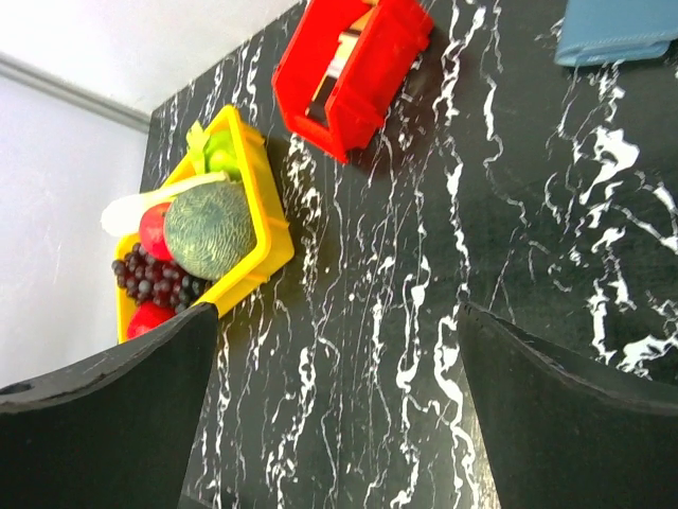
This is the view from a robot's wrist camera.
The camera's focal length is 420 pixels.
(1) Where is the small red tray at (394, 36) left-right relative to the gripper fingers, and how far?
A) right by 5.3 cm B) left by 5.3 cm
Solution: A
(2) Would the hand remain short of the small red tray at (394, 36) following a 20 cm forward move along its axis?
A) Yes B) No
Solution: A
